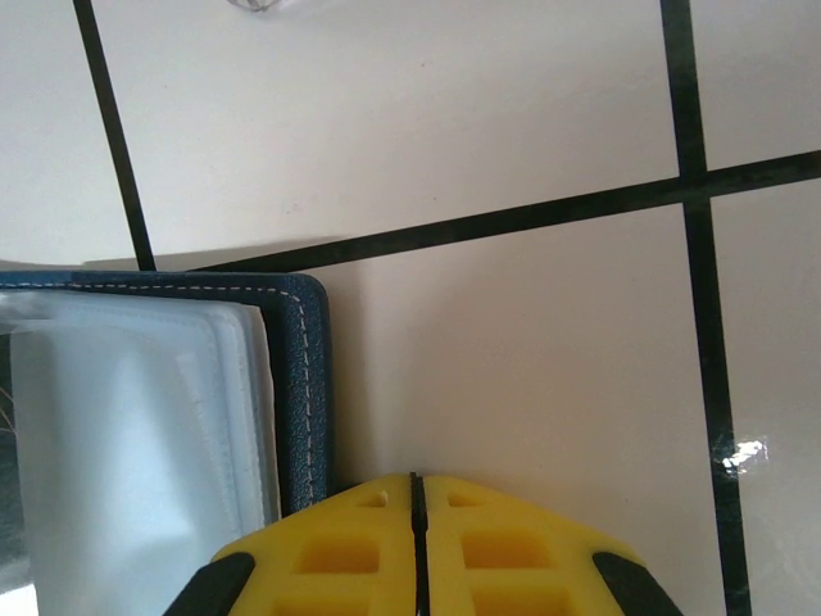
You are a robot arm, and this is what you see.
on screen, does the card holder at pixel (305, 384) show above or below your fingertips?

above

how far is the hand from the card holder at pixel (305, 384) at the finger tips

3.0cm

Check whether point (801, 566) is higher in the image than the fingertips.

no

